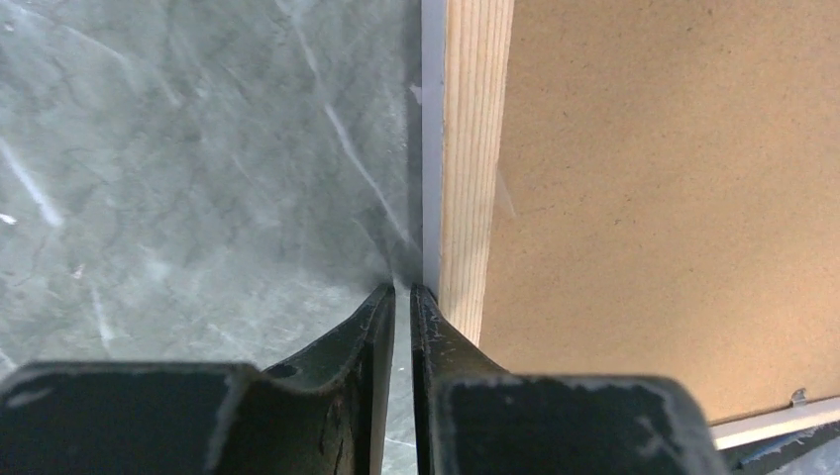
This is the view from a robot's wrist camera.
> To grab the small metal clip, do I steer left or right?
Right.
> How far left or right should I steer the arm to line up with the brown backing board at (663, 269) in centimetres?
Right by 10.5 cm.
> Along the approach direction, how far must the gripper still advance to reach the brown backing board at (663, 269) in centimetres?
About 2.0 cm.
